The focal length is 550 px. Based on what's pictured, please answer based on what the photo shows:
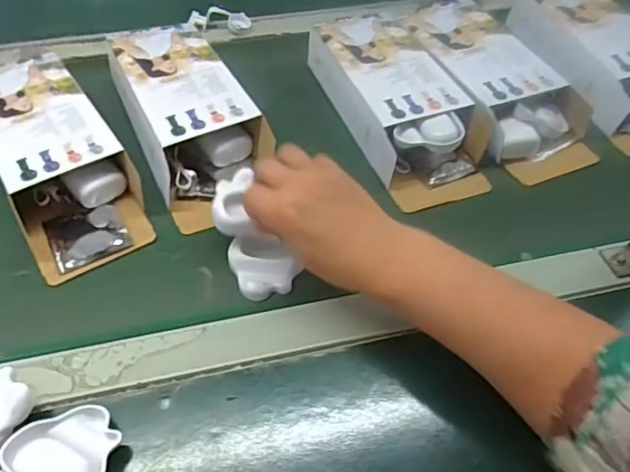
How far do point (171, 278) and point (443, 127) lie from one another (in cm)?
27.3

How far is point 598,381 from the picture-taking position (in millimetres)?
304

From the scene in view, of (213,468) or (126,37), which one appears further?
(126,37)

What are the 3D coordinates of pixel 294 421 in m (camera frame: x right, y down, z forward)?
(-0.014, 0.125, 0.369)

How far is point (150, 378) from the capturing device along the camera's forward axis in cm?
38.8

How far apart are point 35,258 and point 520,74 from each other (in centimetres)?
46.6

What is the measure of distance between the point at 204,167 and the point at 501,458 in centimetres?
34.9

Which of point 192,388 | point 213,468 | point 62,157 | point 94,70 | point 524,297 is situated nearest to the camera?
point 524,297

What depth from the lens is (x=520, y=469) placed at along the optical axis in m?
0.347

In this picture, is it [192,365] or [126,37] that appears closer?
[192,365]

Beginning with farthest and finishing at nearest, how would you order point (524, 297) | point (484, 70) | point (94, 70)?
point (94, 70) → point (484, 70) → point (524, 297)

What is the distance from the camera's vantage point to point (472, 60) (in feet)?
1.778

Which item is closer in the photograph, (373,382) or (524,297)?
(524,297)

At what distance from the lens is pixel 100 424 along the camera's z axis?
35.6 centimetres

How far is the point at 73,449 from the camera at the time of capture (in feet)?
1.118

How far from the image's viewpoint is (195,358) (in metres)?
0.398

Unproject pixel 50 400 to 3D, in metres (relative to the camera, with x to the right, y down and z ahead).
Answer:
(-0.183, 0.113, 0.379)

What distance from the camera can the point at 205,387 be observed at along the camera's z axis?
385mm

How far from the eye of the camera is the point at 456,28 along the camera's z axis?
1.900ft

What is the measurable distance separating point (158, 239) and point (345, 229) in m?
0.186

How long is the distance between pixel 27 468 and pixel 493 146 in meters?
0.438

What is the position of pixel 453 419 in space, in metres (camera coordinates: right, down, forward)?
(0.092, 0.122, 0.367)

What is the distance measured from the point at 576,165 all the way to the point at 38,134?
0.480 meters
